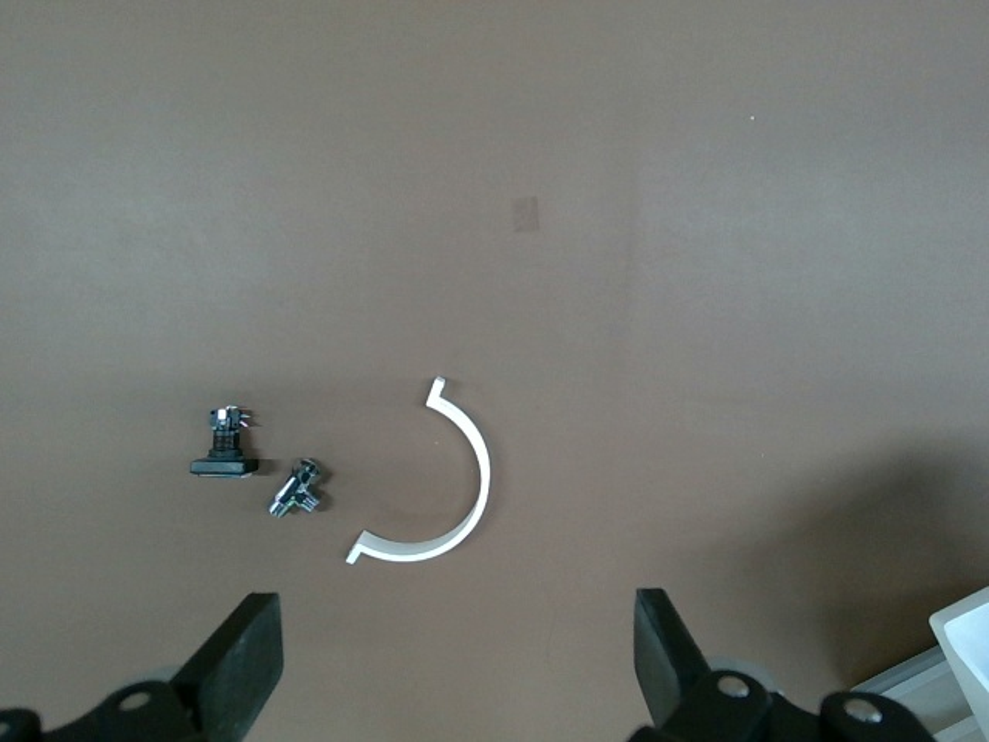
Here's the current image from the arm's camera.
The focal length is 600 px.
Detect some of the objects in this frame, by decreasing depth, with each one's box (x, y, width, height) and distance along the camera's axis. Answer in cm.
white curved plastic piece: [346, 377, 145, 187], 56.7 cm
small metal connector: [269, 459, 52, 59], 55.6 cm

